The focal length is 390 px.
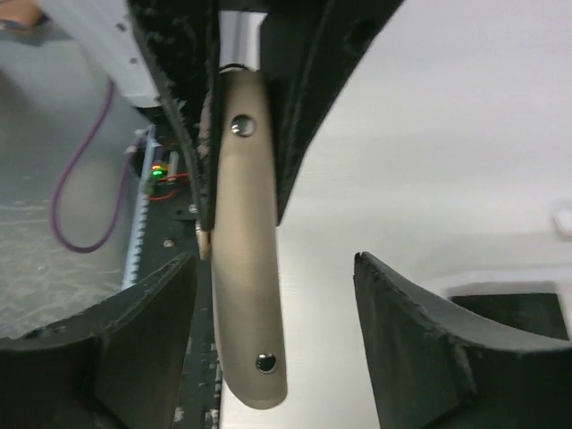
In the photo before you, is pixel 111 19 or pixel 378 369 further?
pixel 111 19

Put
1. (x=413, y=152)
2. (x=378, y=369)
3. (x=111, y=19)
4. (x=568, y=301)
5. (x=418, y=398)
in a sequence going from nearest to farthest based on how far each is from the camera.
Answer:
(x=418, y=398) → (x=378, y=369) → (x=111, y=19) → (x=568, y=301) → (x=413, y=152)

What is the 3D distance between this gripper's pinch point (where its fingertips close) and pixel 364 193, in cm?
33.6

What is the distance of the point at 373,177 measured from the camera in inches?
18.65

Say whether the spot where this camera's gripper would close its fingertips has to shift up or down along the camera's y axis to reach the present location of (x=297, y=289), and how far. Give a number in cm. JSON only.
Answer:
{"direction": "down", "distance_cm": 6.7}

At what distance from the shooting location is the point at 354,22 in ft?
0.297

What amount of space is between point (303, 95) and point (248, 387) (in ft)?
0.290

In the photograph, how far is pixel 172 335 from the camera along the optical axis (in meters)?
0.112

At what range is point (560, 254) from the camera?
1.368ft

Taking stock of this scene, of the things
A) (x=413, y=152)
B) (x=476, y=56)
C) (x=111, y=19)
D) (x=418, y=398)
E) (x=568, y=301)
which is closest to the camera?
(x=418, y=398)

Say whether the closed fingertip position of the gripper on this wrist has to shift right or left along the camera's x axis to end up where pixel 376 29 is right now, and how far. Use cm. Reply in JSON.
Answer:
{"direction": "right", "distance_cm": 2.6}

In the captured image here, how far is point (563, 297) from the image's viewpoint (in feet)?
1.320

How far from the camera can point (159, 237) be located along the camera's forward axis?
47.4 cm

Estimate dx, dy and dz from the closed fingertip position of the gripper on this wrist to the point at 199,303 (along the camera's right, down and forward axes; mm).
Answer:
(-95, 85, 293)

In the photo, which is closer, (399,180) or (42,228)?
(399,180)

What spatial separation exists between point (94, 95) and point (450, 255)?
53.7 centimetres

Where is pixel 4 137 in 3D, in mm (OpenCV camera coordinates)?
(-418, -115, 561)

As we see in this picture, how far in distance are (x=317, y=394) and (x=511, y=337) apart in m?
0.364

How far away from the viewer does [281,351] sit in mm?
122

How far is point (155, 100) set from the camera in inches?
14.12

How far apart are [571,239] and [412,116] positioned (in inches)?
8.85

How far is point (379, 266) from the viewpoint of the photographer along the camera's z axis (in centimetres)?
12.5

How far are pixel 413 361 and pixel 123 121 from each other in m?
0.554

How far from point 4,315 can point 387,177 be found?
0.498m

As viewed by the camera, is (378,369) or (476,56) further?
(476,56)

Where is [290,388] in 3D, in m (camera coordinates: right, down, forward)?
(0.004, 0.181, 0.402)

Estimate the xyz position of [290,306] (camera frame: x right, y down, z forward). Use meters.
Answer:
(0.005, 0.102, 0.431)
